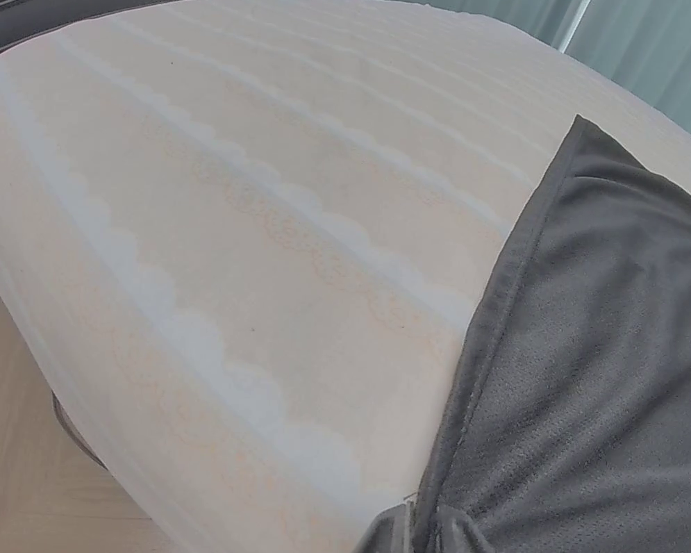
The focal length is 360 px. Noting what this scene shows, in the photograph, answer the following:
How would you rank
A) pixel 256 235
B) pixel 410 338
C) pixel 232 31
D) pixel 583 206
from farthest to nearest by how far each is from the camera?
pixel 232 31 → pixel 583 206 → pixel 256 235 → pixel 410 338

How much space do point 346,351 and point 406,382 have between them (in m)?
0.023

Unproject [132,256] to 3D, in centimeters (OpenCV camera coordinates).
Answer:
(-8.6, -1.0, 14.1)

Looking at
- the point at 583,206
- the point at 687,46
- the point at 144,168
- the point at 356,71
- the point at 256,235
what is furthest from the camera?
the point at 687,46

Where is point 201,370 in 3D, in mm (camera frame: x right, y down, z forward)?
(-48, 29, 114)

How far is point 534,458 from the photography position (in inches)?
3.83

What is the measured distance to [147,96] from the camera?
235mm

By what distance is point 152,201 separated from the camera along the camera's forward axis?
16.3 cm

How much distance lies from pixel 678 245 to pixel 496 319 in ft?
0.677

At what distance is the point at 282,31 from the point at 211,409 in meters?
0.447

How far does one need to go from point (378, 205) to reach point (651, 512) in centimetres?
18.2

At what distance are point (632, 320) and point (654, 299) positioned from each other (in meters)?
0.035

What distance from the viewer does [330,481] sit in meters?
0.096

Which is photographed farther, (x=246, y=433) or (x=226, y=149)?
(x=226, y=149)

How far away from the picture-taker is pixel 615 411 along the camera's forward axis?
10.9cm

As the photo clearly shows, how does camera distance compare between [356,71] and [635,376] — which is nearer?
[635,376]

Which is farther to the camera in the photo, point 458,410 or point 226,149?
point 226,149

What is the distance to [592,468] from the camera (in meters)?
0.095

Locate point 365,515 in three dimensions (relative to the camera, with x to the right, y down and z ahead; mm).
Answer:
(3, 68, 91)

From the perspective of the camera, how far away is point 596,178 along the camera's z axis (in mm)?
234

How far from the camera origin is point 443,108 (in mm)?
304

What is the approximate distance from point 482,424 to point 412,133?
0.212m

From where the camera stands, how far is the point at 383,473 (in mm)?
97
